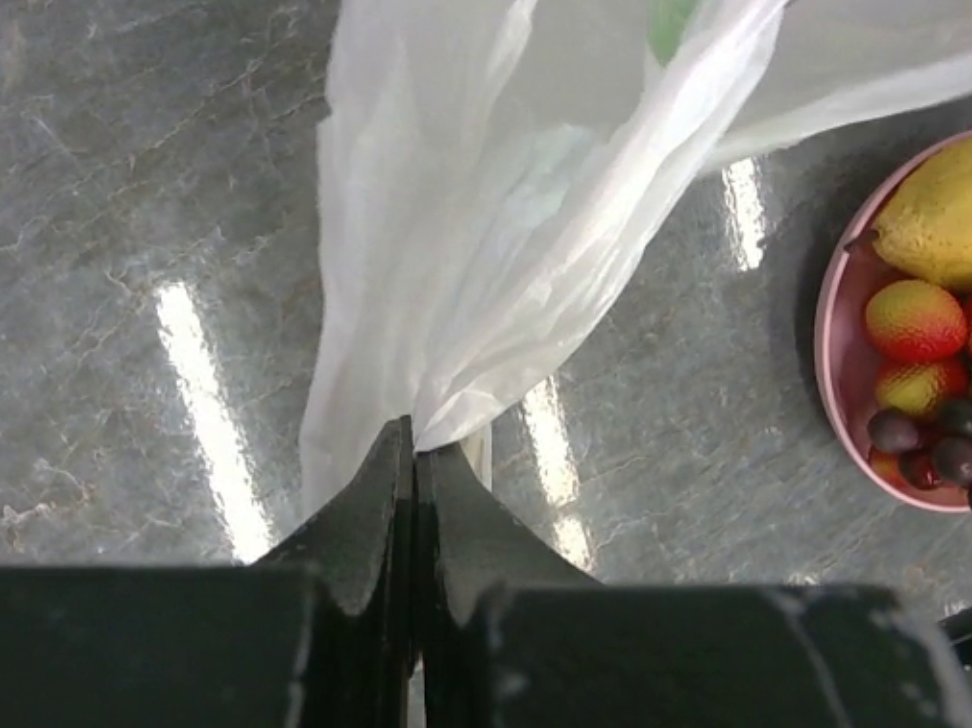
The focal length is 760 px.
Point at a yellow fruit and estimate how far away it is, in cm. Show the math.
Position in the image: (949, 227)
Endpoints: (950, 146), (950, 289)
Size in pixels = 289 - 146 = 143 px
Physical size ≈ 6.5 cm
Depth = focal length × physical size / size in pixels = 760 × 6.5 / 143 = 34.5 cm
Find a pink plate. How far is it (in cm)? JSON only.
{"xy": [848, 365], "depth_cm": 38.2}
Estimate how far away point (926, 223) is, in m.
0.34
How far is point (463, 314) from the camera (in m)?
0.13
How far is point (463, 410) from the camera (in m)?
0.13
